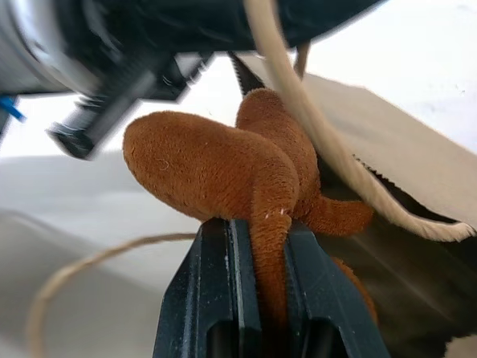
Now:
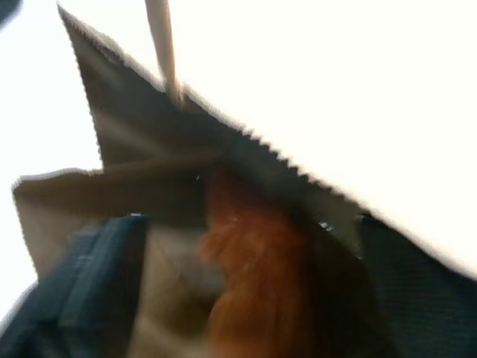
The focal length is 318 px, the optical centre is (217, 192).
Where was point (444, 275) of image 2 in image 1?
on the gripper
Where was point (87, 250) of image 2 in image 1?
on the gripper
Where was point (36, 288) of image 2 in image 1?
on the gripper
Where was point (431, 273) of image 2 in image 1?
on the gripper
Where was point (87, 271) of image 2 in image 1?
on the gripper
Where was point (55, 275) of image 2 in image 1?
on the gripper
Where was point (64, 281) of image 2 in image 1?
on the gripper
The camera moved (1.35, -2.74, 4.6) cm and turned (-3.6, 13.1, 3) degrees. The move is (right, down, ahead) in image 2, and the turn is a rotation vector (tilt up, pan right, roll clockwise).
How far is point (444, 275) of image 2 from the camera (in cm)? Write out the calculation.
Same point in image 1: it moves with the camera, so can't triangulate
Depth by eye ≈ 6.4 cm
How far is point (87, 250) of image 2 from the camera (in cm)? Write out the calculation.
Same point in image 1: it moves with the camera, so can't triangulate
Depth by eye ≈ 7.0 cm
